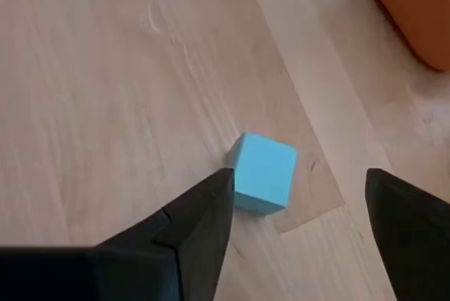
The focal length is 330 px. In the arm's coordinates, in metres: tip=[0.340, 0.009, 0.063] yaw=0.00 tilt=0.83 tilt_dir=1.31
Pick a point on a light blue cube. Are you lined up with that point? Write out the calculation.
Light blue cube: pixel (264, 172)
Spot straight below the gripper: (260, 207)
Error right in the picture ≈ 0.000 m
Error up in the picture ≈ 0.016 m
Picture right, in the arm's axes = (cos(yaw), sin(yaw)) = (cos(0.00), sin(0.00)) = (1.000, 0.000)
Picture up, in the arm's axes = (-sin(yaw), cos(yaw)) = (0.000, 1.000)
Move = error right · picture right + error up · picture up = 0.000 · (1.000, 0.000) + 0.016 · (0.000, 1.000) = (0.000, 0.016) m
New position = tip + move = (0.340, 0.009) + (0.000, 0.016) = (0.340, 0.025) m
Length of the move = √(0.000² + 0.016²) = 0.016 m
Lined up (within 0.02 m)? 0.016 < 0.02, so yes
